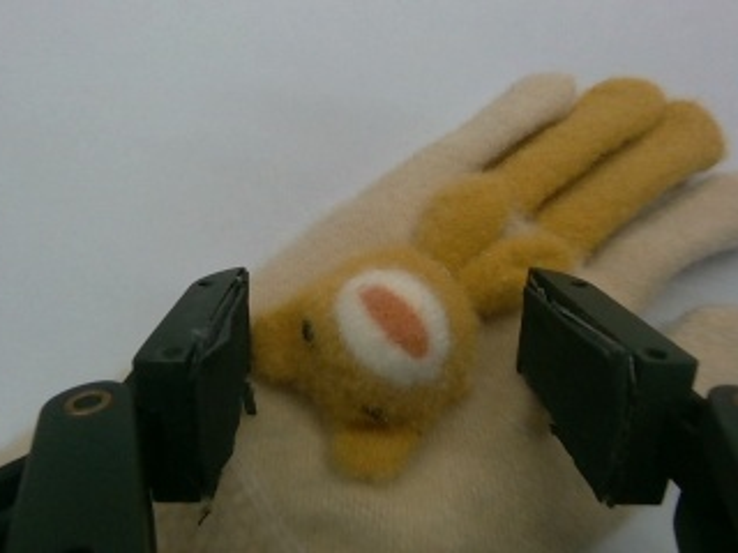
the surface at (522,307)/the surface at (130,309) closer to camera: the surface at (522,307)
the surface at (234,88)/the cream fleece glove near (499,231) closer to camera: the cream fleece glove near (499,231)
the surface at (494,355)/the surface at (381,201) closer to camera: the surface at (494,355)
the surface at (104,349)/the surface at (298,399) closer to camera: the surface at (298,399)
real distance the surface at (298,399) to the cream fleece glove near (499,231): 63 mm
Euclidean the surface at (381,201)–the surface at (234,88): 77 mm
real distance the surface at (104,349) to the surface at (494,355): 94 mm
